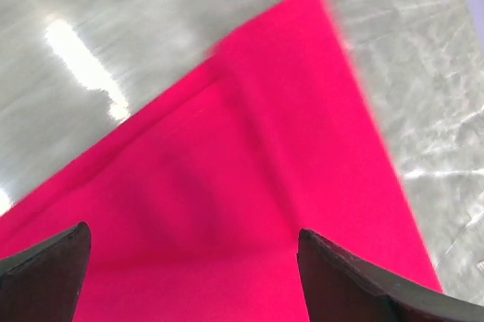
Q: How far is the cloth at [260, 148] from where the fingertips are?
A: That's about 5.9in.
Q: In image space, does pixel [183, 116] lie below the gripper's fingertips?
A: No.
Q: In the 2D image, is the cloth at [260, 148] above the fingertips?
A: Yes.
